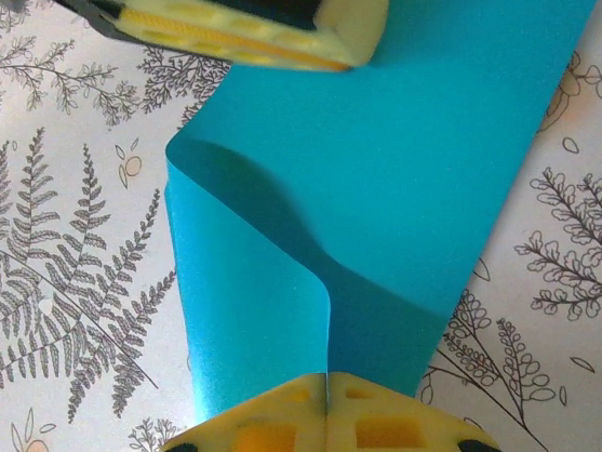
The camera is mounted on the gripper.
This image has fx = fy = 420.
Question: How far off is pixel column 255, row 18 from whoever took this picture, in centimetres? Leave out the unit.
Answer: 8.0

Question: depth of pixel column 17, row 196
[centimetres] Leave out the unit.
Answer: 17.3

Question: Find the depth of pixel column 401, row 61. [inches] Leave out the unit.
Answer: 4.6

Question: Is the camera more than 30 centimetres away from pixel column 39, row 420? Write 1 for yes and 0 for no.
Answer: 0

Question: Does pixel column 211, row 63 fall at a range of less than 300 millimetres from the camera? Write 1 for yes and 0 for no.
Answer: 1

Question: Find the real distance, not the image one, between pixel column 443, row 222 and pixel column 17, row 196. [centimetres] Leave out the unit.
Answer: 16.5

